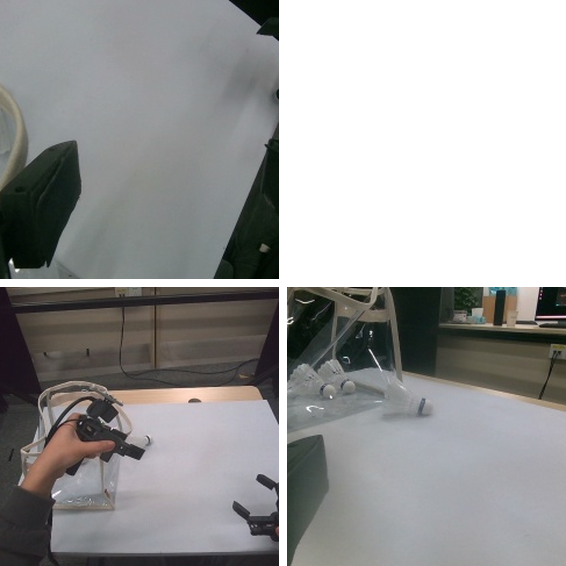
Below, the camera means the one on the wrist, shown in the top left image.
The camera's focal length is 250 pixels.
From where the camera stands, is the point at (252,15) or the white table @ (144,117) closer? white table @ (144,117)
Which sits in front relative to the camera, the point at (0,166) or the point at (62,87)? point at (0,166)
Identify whichever of the point at (143,217) and the point at (154,117) lies farther from the camera. point at (154,117)
From the camera, how far is the point at (170,209), in inches? 12.1
how far away is the point at (126,195) from the camera in this shot
In inches, please. 11.7
